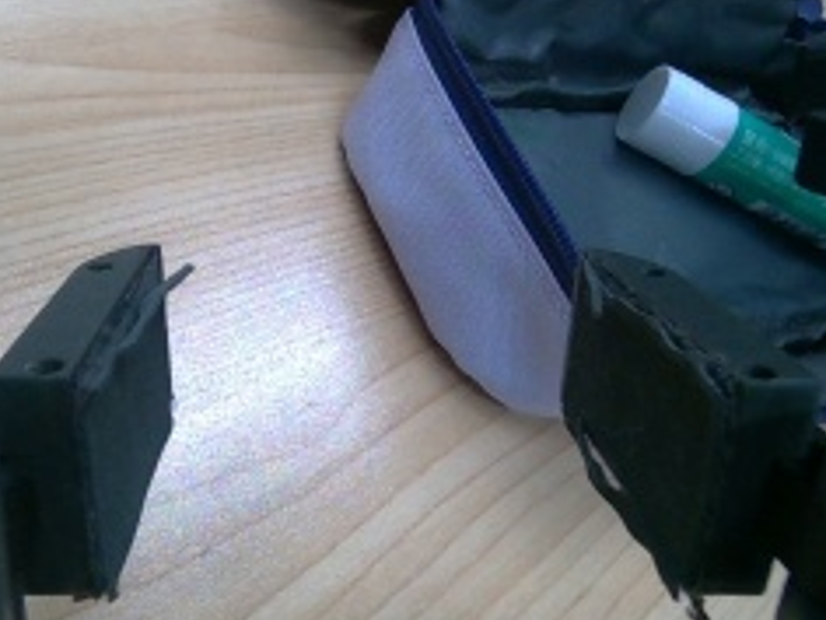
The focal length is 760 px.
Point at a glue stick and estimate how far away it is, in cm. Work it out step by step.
Pixel: (775, 162)
Edge pixels: (749, 208), (789, 134)
Size in pixels = √((789 − 749)² + (208 − 134)²) = 84 px
Physical size ≈ 2.5 cm
Depth = focal length × physical size ÷ size in pixels = 760 × 2.5 ÷ 84 = 22.6 cm
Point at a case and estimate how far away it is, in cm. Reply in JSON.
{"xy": [491, 246], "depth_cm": 16.3}
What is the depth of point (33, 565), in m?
0.08
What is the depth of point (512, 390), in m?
0.17
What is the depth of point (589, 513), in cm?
17.5
